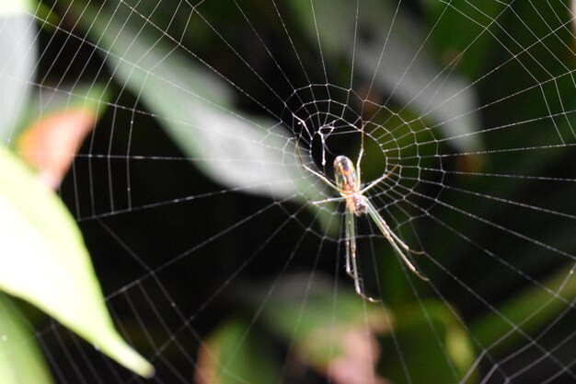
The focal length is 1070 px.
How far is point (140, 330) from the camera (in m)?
0.139
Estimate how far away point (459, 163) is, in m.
0.131
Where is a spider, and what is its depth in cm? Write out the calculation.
Position in the image: (359, 208)
Endpoints: (296, 116), (379, 300)
Size in the image = sqrt((379 - 296)**2 + (300 - 116)**2) = 202 px
True size ~ 2.6 cm
Distance = focal length * true size / size in the image = 1070 * 2.6 / 202 = 13.8 cm
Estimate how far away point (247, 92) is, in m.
0.136
